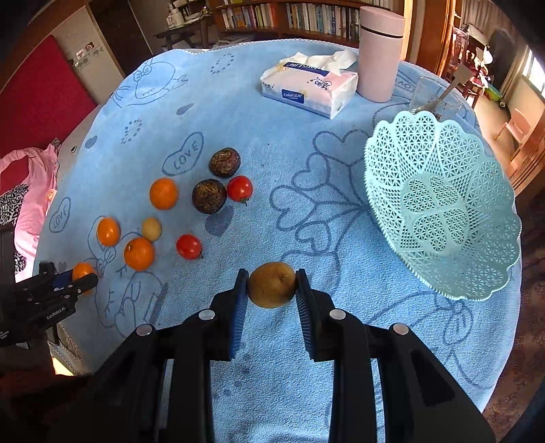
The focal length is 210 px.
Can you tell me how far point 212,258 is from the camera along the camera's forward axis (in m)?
0.212

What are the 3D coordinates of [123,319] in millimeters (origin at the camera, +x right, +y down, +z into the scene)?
(-181, 119, 193)

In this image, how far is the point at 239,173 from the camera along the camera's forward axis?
0.811 ft

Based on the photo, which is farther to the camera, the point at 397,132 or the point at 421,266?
the point at 397,132

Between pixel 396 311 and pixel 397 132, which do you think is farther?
pixel 397 132

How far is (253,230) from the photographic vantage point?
216 mm

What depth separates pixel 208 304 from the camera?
19.4 centimetres

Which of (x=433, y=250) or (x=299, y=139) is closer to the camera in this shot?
(x=433, y=250)

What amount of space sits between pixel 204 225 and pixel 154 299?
0.104 m

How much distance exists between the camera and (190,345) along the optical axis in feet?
0.198

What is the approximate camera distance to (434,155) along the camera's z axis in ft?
0.631

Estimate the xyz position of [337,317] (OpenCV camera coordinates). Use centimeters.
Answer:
(2.7, 3.8, 7.6)

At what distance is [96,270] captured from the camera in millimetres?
226

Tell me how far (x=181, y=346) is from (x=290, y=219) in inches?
6.65

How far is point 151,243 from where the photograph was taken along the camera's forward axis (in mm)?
230

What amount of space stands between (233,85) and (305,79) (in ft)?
0.528

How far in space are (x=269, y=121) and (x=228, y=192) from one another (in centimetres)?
12.7

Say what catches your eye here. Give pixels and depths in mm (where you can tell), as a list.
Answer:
- pink cylinder [379, 54]
- spoon [449, 90]
- brownish-green kiwi [271, 284]: 114 mm
- empty pale-green lattice basket [477, 272]
- tissue pack [308, 86]: 234 mm
